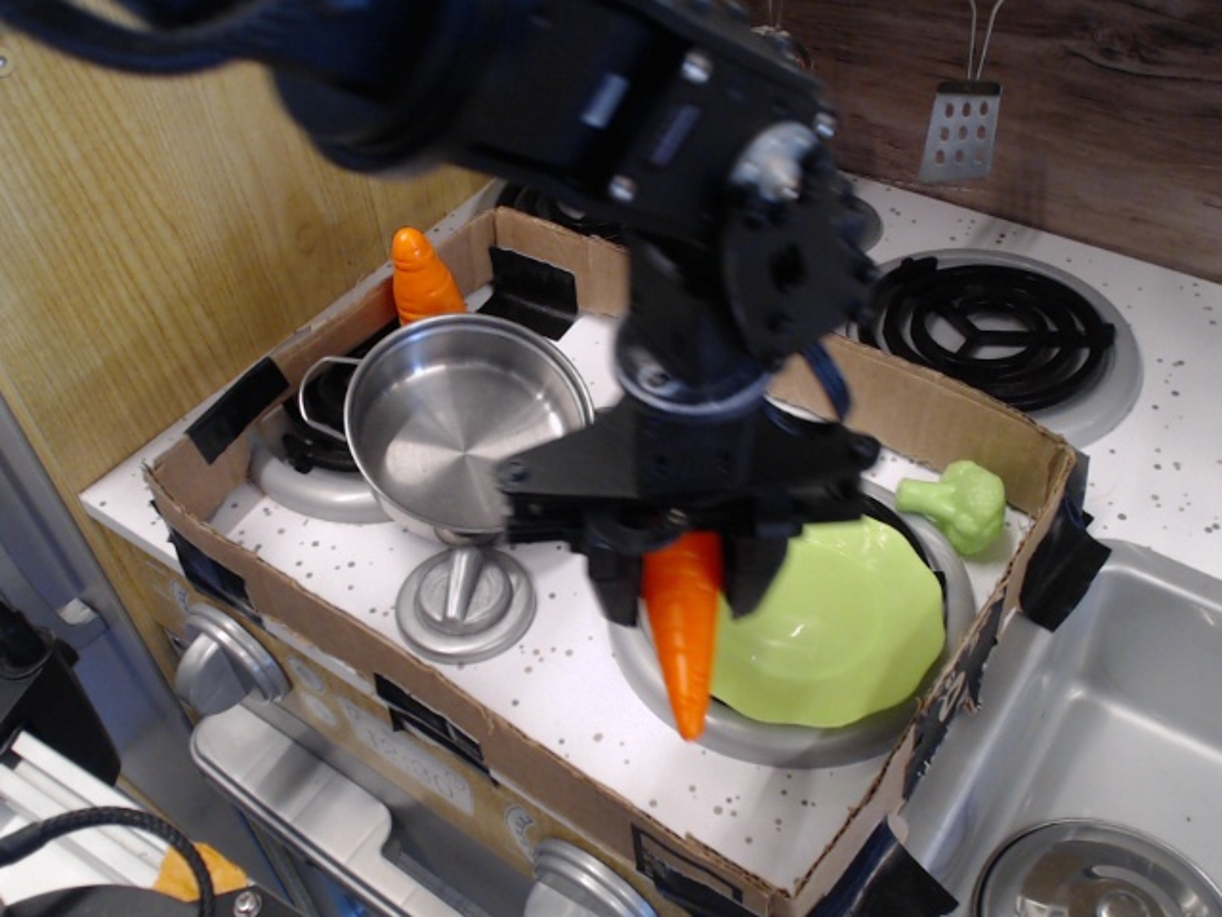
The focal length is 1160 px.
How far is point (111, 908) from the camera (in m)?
0.27
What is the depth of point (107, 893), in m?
0.27
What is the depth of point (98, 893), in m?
0.27
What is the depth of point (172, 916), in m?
0.27
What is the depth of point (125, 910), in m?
0.27
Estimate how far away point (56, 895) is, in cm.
27.4
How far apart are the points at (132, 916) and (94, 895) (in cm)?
1.2
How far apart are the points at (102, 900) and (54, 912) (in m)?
0.01
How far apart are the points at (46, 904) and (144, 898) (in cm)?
2.3
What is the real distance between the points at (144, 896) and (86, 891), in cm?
1.5
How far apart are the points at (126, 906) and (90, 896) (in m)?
0.01
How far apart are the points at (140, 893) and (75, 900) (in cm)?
1.5
